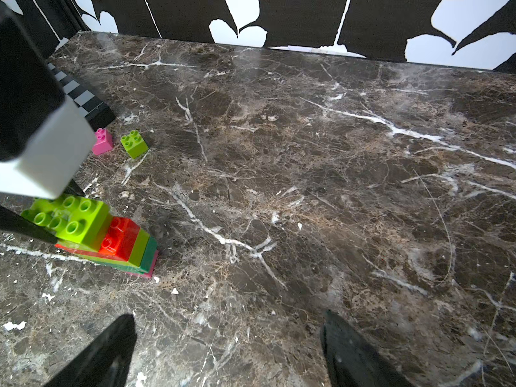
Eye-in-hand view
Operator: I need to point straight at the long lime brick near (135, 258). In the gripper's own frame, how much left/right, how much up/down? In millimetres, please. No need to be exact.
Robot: 86 mm to the left, 49 mm down
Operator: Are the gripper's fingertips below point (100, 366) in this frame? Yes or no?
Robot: no
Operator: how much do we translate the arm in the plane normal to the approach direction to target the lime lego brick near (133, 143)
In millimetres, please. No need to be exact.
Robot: 153 mm to the left, 7 mm up
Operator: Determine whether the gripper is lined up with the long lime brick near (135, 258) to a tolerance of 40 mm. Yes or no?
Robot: no
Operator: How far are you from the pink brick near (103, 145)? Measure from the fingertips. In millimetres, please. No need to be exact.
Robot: 371 mm
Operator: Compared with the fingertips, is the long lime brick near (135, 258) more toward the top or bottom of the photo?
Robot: top
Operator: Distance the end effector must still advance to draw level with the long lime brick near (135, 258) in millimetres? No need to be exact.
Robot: 94 mm
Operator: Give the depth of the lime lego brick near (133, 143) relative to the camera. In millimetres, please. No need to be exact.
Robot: 349 mm
